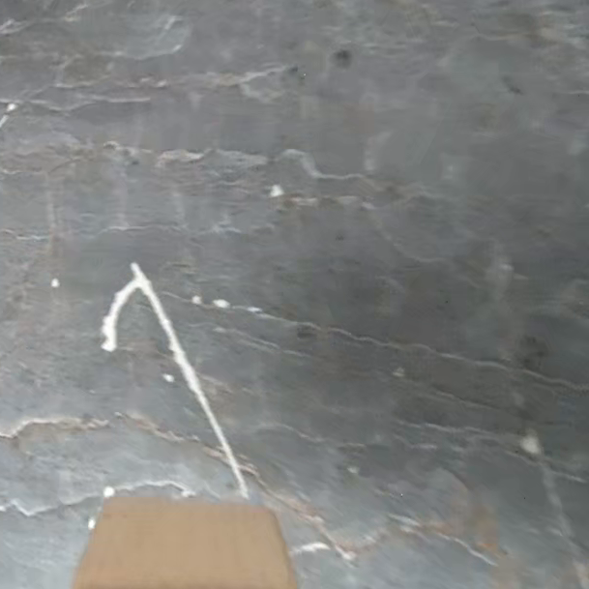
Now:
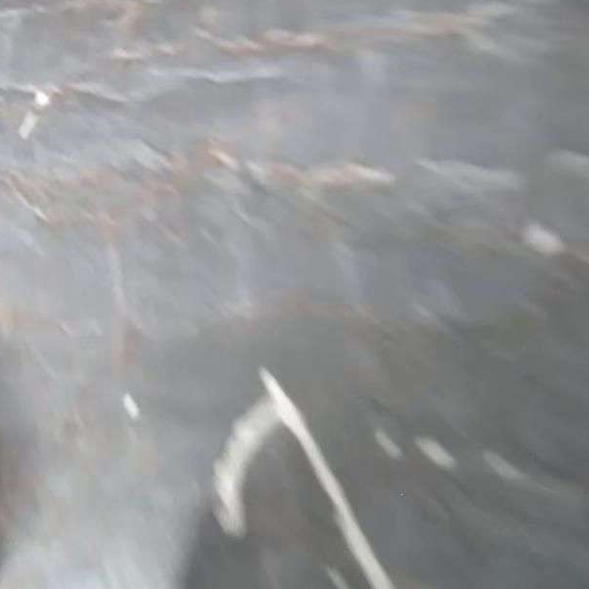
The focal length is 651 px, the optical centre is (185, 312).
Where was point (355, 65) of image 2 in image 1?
[186, 98]
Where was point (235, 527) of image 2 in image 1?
[112, 350]
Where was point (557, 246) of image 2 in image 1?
[283, 195]
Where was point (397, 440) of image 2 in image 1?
[201, 297]
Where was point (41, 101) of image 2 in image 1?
[11, 108]
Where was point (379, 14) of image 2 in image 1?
[199, 73]
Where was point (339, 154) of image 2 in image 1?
[176, 144]
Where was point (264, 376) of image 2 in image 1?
[133, 265]
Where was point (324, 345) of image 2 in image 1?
[165, 247]
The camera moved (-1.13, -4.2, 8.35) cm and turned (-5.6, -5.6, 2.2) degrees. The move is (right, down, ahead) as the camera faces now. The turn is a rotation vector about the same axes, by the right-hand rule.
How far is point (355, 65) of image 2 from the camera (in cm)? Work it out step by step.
In image 1: (186, 98)
Lens distortion: small, but non-square pixels can throw off triangulation
Depth ~ 10.6 cm
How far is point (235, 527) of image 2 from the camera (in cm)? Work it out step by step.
In image 1: (112, 350)
Lens distortion: small, but non-square pixels can throw off triangulation
Depth ~ 11.1 cm
